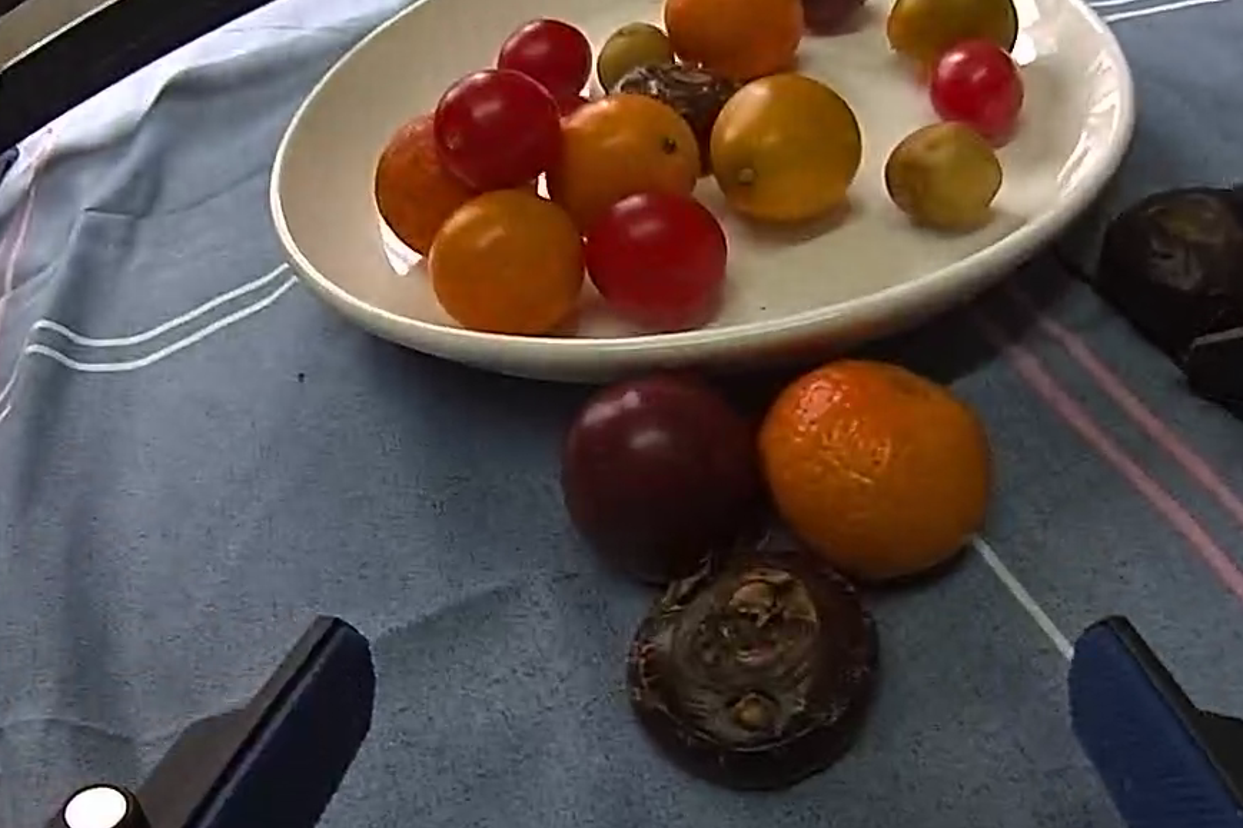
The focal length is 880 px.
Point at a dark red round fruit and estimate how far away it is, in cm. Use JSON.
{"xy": [661, 469], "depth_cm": 15.1}
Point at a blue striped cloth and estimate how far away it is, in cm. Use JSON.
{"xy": [160, 534], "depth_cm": 18.6}
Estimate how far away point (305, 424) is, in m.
0.205
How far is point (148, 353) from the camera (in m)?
0.238
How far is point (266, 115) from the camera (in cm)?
34.2
